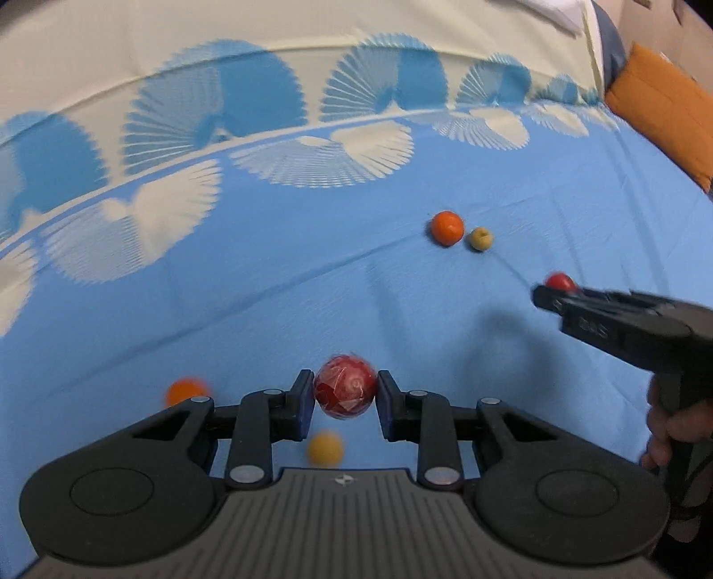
Q: Tell me whether pixel <181, 300> is closer to the camera than the grey ribbed plate located at <343, 512>.
A: no
Q: Figure out whether pixel <397, 81> or pixel <506, 86> is nearer the camera. Reply in plain English.
A: Pixel <397, 81> is closer.
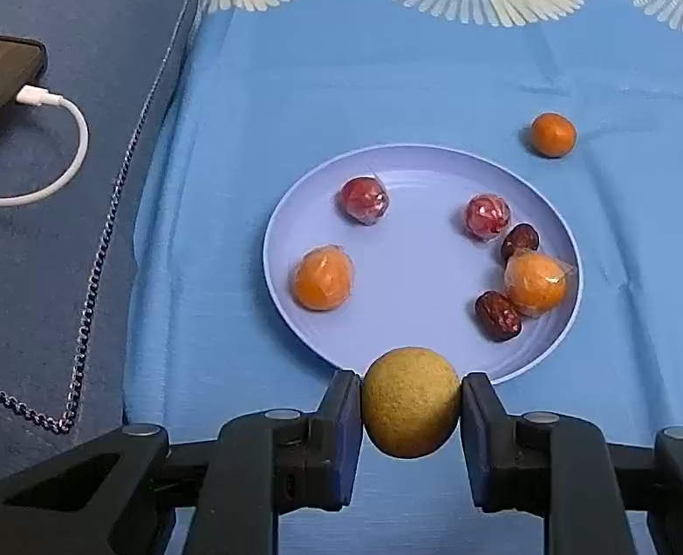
Q: Tell me whether the lilac plate located at <415, 275> is closer to the camera than pixel <150, 361>.
A: no
Q: Figure out whether the round yellow-brown fruit located at <412, 400> or pixel <231, 170> is nearer the camera. Reply in plain English.
A: The round yellow-brown fruit located at <412, 400> is closer.
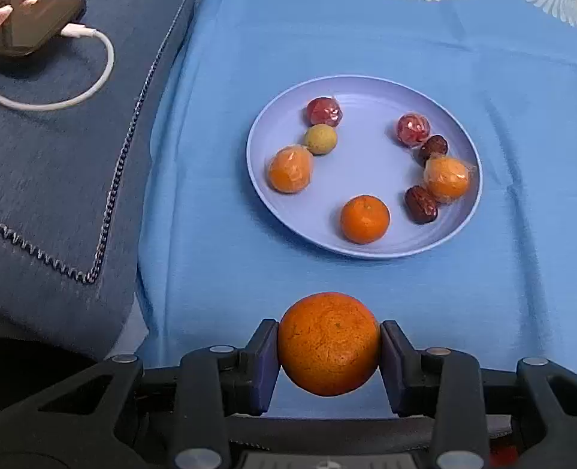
Q: Tell me whether the round orange fruit located at <329, 344> is closer to the camera than pixel <168, 259>.
A: yes
Q: Figure out whether pixel <462, 457> or pixel <151, 188> is nearer the camera. Reply in plain English.
A: Pixel <462, 457> is closer.
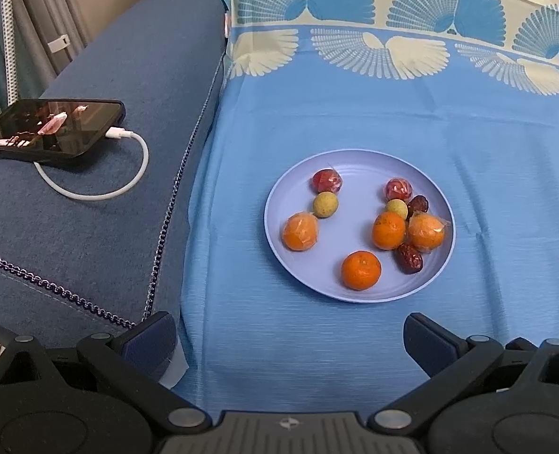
Q: Tell me whether the pale blue plate located at <293, 260> is closer to the camera than the black phone located at <50, 130>.
A: no
Q: Figure out whether pixel <295, 251> or pixel <533, 116> is nearer the camera. Reply in plain English.
A: Pixel <295, 251> is closer.
